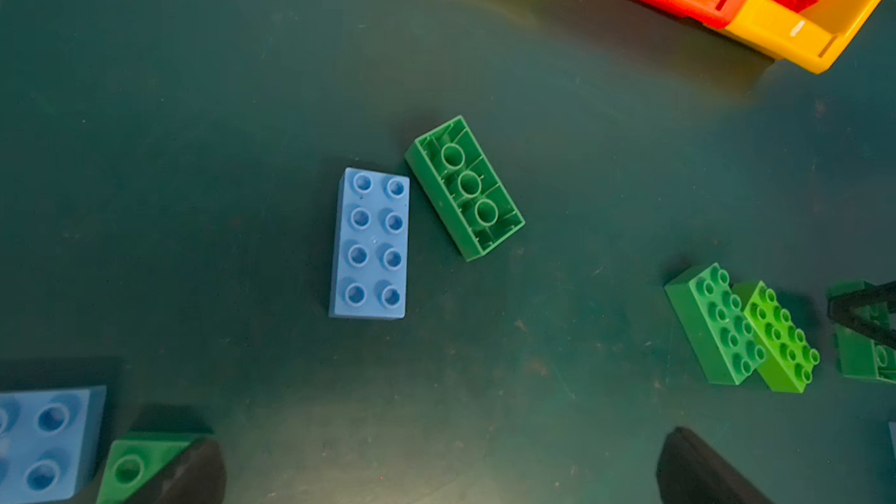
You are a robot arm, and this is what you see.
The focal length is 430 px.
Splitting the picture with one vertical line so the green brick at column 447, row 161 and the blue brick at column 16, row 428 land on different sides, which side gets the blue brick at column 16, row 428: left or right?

left

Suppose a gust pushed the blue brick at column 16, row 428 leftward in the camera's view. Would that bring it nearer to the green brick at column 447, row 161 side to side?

no

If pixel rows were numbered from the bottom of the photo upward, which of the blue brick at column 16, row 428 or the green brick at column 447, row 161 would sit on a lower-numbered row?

the blue brick

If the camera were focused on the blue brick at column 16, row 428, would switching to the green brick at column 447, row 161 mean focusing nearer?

no

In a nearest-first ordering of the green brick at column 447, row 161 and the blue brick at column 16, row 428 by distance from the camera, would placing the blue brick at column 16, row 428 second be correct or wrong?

wrong

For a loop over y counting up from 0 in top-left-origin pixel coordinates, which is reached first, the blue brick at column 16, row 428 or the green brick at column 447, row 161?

the green brick

